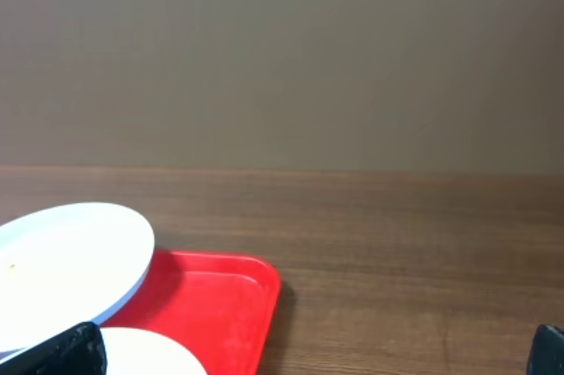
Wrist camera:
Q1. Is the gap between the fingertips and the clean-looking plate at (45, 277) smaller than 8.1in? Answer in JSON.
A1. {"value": false}

